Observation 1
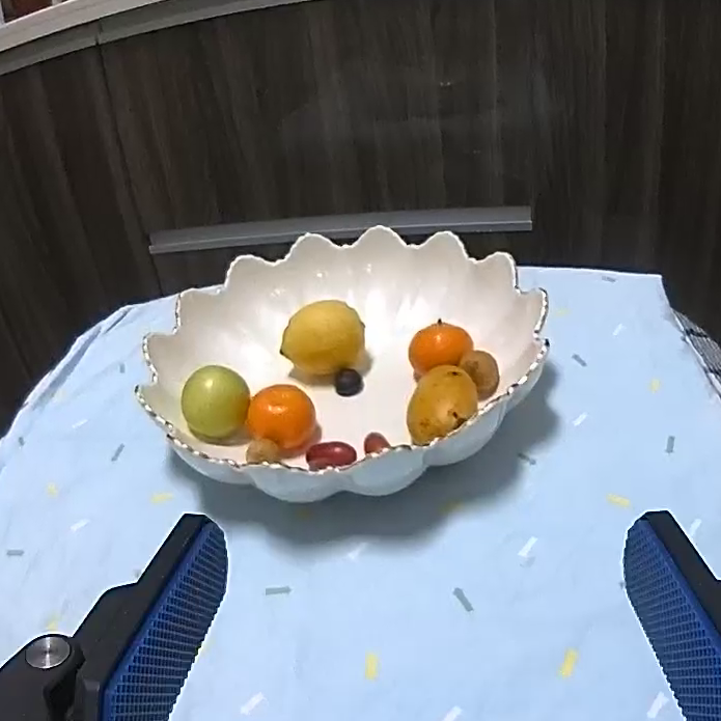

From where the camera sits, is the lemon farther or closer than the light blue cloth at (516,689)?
Farther
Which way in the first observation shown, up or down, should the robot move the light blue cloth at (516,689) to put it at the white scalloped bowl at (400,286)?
Up
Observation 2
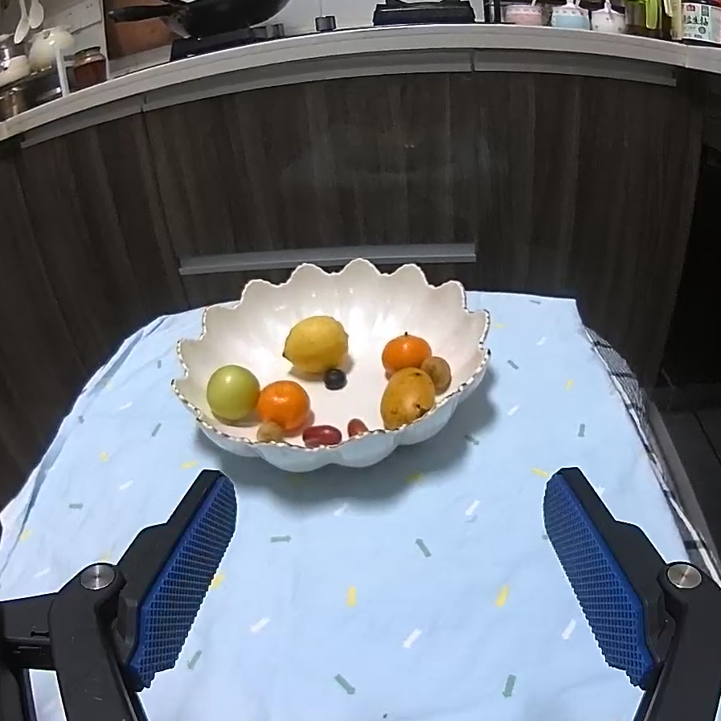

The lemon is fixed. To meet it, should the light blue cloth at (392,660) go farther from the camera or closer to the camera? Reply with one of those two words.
Farther
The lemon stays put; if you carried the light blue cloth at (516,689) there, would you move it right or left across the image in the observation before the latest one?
Left
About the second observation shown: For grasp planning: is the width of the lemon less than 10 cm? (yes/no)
Yes
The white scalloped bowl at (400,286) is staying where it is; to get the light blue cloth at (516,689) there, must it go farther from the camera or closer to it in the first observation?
Farther
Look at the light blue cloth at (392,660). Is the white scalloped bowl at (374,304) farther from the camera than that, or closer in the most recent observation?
Farther
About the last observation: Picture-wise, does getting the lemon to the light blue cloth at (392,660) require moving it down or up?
Down
